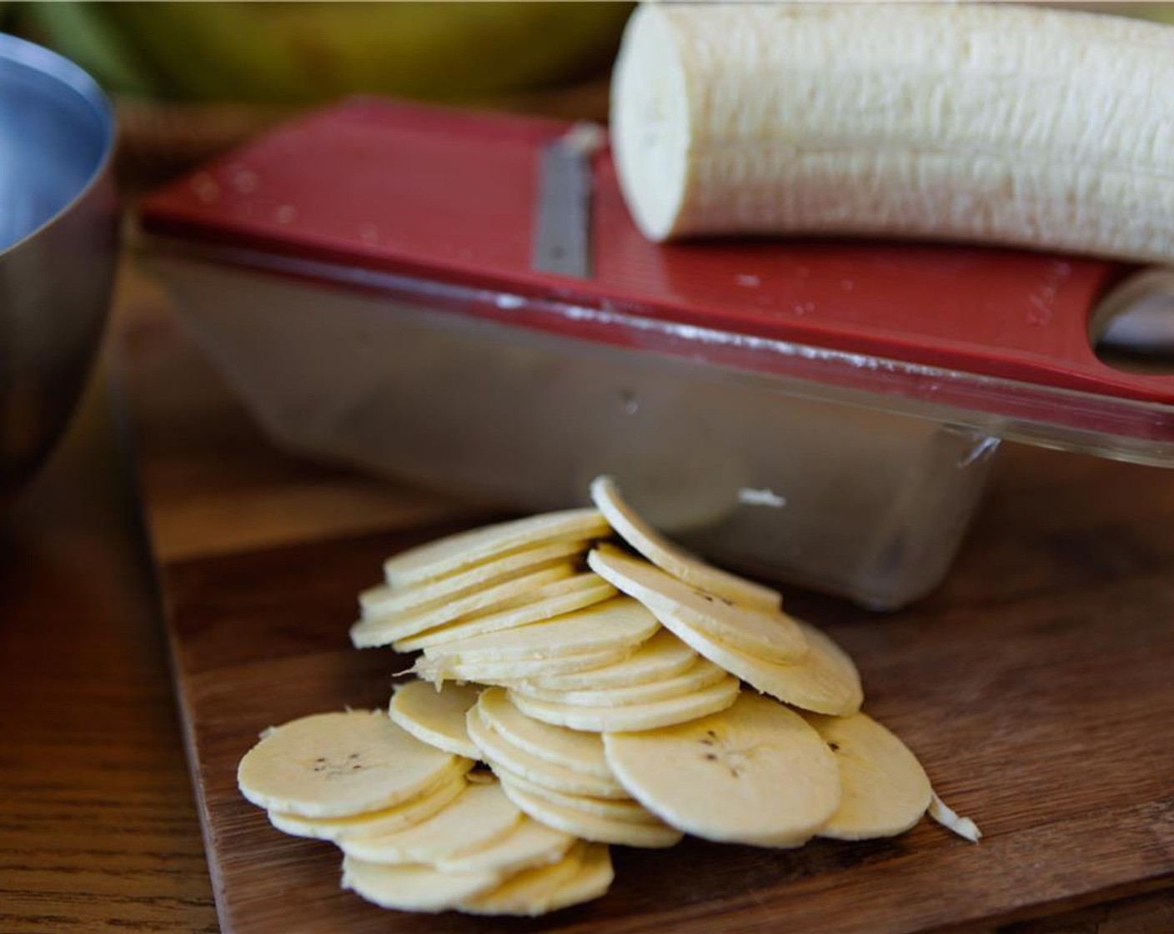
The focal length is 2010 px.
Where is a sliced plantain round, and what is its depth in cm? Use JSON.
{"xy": [733, 775], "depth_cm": 33.0}
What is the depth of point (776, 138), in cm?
40.3
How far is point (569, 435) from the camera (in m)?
0.42
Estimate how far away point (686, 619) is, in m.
0.34
